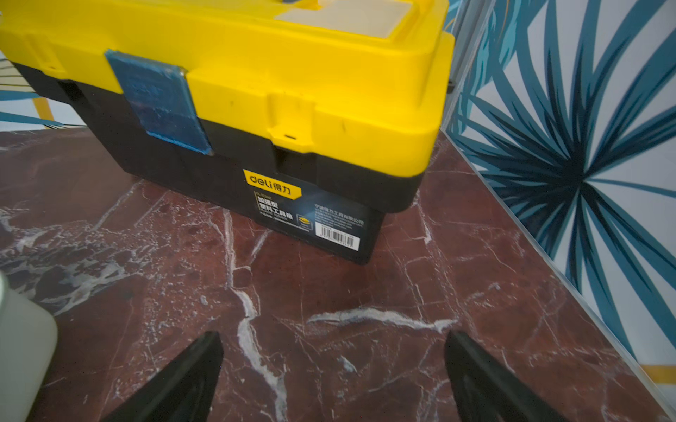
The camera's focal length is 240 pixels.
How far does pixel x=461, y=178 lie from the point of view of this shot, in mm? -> 329 mm or so.
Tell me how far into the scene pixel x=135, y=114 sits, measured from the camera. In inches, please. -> 7 in, roughly.
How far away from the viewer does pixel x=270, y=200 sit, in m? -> Estimated at 0.22 m.
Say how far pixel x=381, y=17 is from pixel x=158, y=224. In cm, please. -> It's about 28 cm.
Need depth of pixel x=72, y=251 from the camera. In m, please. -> About 0.24 m.
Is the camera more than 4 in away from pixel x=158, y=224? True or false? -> True.
